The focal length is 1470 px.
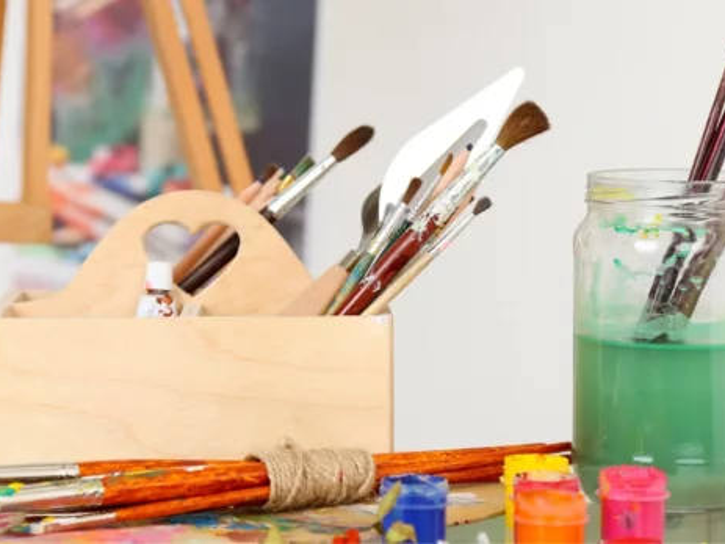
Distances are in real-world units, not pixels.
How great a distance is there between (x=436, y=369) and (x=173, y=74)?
637mm

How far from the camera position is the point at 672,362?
2.66 feet

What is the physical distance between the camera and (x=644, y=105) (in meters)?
1.77

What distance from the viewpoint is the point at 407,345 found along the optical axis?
1.92 metres

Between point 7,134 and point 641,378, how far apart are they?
1.18 meters

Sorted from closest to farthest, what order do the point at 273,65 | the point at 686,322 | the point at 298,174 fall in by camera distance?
the point at 686,322, the point at 298,174, the point at 273,65

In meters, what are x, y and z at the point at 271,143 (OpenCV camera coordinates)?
(-0.11, -0.16, 1.86)

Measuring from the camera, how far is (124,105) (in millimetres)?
1826

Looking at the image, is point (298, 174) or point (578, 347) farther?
point (298, 174)

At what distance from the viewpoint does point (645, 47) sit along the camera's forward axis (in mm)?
1759

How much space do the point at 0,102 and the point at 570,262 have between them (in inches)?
28.5

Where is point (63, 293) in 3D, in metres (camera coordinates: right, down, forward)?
(-0.19, 0.01, 0.93)

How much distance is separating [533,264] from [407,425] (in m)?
0.28

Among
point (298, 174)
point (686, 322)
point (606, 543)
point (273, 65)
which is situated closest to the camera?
point (606, 543)

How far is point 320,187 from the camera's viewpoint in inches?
74.8

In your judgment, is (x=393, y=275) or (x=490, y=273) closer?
(x=393, y=275)

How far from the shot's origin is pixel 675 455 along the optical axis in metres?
0.81

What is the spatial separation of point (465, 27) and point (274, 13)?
9.4 inches

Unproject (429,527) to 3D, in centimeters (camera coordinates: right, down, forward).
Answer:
(3, 12, 70)

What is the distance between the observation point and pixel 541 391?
1862mm

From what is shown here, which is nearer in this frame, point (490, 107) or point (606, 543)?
point (606, 543)

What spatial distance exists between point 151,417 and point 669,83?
3.48ft

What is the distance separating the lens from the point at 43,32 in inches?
54.7
